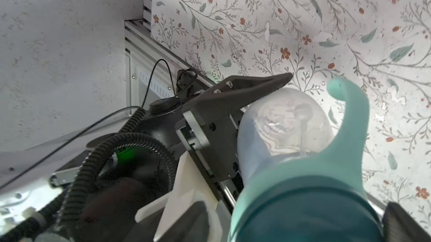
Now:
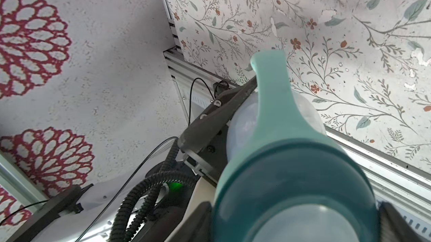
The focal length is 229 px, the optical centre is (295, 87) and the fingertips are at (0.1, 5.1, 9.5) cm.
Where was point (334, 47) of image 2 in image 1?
[322, 66]
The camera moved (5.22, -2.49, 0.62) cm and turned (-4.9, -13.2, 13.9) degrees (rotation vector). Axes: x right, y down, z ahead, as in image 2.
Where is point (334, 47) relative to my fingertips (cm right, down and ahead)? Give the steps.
In image 1: (322, 66)
Lens distortion: small
Corrected for the turn = (322, 66) rotated by (4.9, 13.2, -13.9) degrees = (369, 32)
Disparity in x = 369 − 334 = 35 px
Pixels from centre = 369 − 295 = 74 px
Depth = (focal length × move right − pixels from centre × move ahead) / disparity = (229 × 5.22 − 74 × 0.62) / 35 = (1195.38 − 45.88) / 35 = 1149.5 / 35 = 32.8 cm
Right of the camera ≈ 5.6 cm
Down from the camera ≈ -5.4 cm
From the fingertips = (right, down, depth) − fingertips = (5.6, -5.4, 32.8) − (0.1, 5.1, 9.5) = (5.5, -10.5, 23.3) cm
Is that point where the fingertips would close? no
